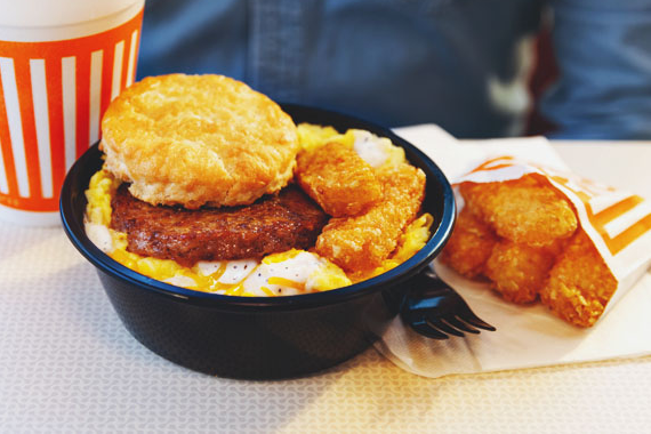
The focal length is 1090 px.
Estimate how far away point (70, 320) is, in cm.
49.2
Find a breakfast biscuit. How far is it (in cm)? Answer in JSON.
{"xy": [199, 141], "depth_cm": 48.0}
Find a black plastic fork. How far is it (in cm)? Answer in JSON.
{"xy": [437, 308], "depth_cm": 48.5}
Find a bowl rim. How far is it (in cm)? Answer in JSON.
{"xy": [268, 303], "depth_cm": 42.3}
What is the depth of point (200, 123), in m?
0.489
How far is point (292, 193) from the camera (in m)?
0.493
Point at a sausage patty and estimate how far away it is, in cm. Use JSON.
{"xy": [218, 227], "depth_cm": 45.9}
